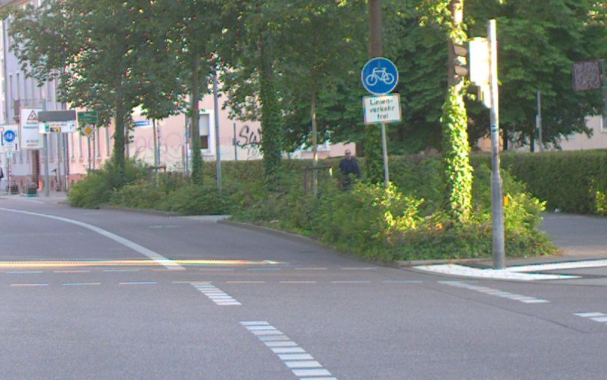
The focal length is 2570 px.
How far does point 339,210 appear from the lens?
4959 cm

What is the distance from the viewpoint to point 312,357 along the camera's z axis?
64.2ft

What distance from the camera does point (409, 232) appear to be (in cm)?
3943

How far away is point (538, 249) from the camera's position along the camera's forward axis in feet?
122

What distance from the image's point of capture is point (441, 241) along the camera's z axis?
37.3m

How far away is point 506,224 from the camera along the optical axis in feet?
123
